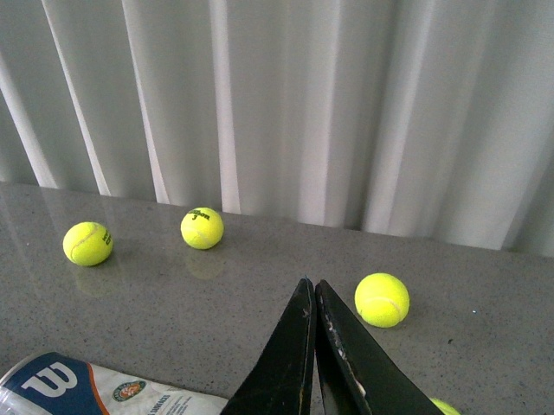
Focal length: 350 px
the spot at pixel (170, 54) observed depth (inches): 22.2
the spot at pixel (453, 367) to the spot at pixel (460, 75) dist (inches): 15.9
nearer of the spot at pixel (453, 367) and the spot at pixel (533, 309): spot at pixel (453, 367)
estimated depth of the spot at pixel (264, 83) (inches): 22.3
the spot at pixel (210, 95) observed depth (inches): 23.7
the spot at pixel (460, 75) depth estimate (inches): 19.9
